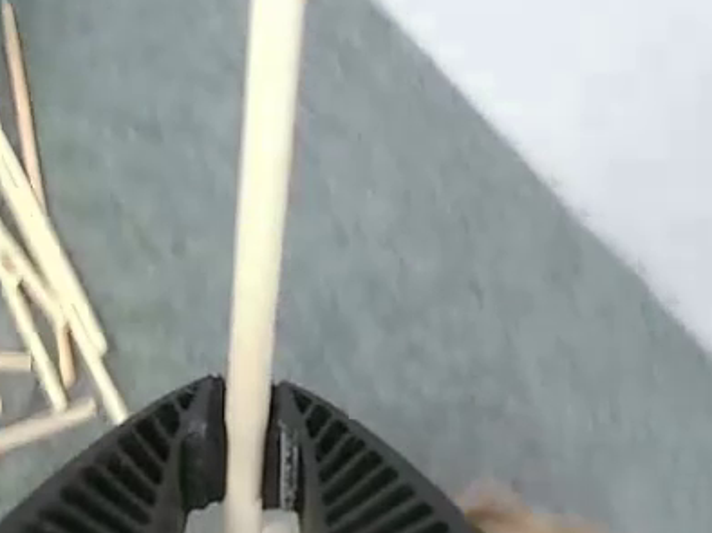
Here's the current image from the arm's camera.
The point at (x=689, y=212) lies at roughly 50.5cm from the camera.
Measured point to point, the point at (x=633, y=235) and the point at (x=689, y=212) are 4.4cm apart.
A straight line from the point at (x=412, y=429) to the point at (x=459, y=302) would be 8.4cm long.
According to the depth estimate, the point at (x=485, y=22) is 50.8cm from the camera.
